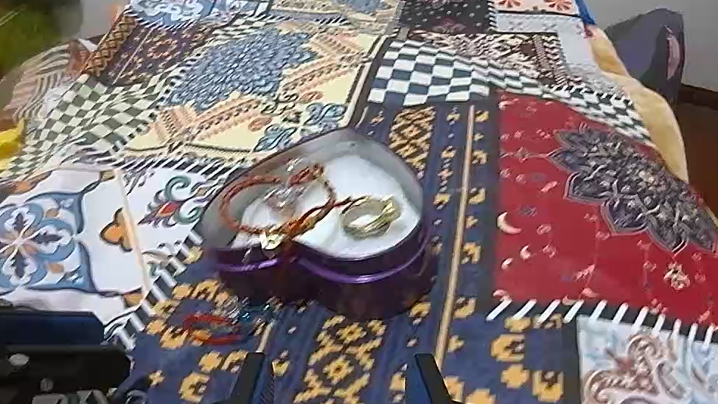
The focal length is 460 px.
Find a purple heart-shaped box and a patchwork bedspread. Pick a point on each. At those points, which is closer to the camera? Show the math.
Purple heart-shaped box: pixel (348, 276), depth ≈ 16.8 cm
Patchwork bedspread: pixel (605, 226), depth ≈ 18.9 cm
Depths: 16.8 < 18.9
Closer: purple heart-shaped box
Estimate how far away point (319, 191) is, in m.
0.211
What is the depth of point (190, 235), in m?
0.241
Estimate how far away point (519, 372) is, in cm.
14.6
